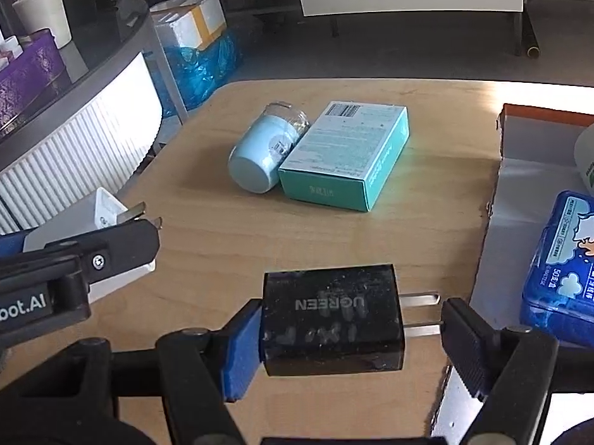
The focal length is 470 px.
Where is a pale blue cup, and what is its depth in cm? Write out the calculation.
Position in the image: (261, 155)
Edges: (243, 189), (288, 104)
Size in pixels = sqrt((288 - 243)**2 + (189 - 104)**2) = 96 px
True size ~ 7.6 cm
Depth = focal length * true size / size in pixels = 470 * 7.6 / 96 = 37.2 cm
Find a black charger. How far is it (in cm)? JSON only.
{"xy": [331, 319], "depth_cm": 12.3}
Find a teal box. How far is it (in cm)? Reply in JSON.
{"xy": [343, 158], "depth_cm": 33.3}
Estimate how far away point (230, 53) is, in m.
1.374
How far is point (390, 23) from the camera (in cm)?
151.8
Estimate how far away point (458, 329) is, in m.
0.114
